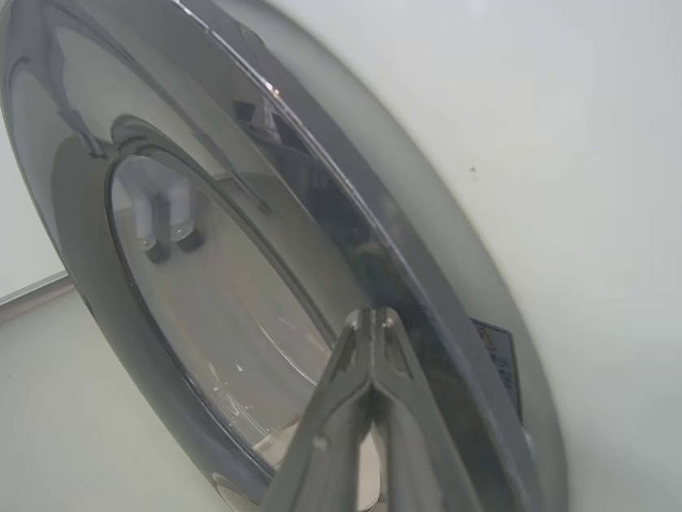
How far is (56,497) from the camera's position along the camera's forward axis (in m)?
0.68

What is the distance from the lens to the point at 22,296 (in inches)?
45.27

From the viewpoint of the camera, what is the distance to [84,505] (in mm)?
670

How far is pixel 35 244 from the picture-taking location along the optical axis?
3.594 feet

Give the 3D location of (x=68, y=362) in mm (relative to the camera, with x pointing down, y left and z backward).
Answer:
(242, 615, -944)

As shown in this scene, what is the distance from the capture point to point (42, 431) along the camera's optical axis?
2.606 feet

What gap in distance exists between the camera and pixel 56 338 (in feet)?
3.32

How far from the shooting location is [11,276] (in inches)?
42.68

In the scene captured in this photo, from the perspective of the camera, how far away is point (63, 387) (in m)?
0.88

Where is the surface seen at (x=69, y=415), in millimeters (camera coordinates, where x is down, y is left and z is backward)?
(317, 537, -821)

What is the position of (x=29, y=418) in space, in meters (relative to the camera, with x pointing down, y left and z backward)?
(0.324, 0.618, -0.823)

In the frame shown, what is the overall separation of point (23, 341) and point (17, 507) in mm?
457

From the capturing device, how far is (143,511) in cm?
65.4
